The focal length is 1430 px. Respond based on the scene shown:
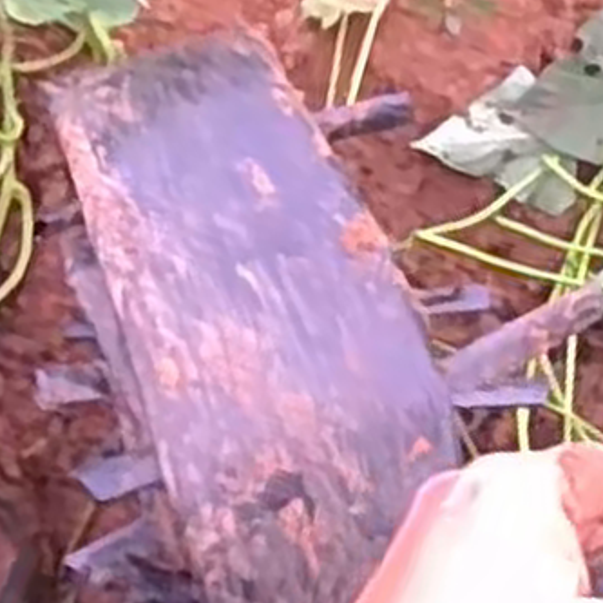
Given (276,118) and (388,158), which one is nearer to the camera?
(276,118)

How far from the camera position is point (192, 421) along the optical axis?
55.8 centimetres

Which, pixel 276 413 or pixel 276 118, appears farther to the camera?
pixel 276 118

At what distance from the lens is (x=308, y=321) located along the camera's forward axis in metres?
0.57

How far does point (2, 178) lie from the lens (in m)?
0.89

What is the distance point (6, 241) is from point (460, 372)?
1.104ft

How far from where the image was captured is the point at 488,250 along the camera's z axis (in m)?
0.99

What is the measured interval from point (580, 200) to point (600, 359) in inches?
4.32

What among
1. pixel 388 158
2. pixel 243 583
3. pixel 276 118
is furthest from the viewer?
pixel 388 158

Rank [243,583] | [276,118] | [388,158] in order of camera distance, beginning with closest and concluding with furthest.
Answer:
[243,583] < [276,118] < [388,158]

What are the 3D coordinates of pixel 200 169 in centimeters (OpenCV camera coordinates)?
(-4.4, -5.8, 62.8)

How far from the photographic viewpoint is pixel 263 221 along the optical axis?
59.9 cm

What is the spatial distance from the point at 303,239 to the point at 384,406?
0.08m

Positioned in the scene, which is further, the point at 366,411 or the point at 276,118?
the point at 276,118

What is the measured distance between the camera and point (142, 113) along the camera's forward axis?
2.184ft

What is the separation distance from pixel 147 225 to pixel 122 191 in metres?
0.02

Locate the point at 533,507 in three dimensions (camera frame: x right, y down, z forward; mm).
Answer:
(62, 55, 382)

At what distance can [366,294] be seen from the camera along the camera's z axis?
57.9 centimetres

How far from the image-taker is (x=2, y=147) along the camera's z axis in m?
0.90

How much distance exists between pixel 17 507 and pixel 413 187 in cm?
33.1

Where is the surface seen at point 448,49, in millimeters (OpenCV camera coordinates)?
(98, -169, 947)

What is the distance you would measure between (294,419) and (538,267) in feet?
1.51

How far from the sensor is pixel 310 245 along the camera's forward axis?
591 millimetres
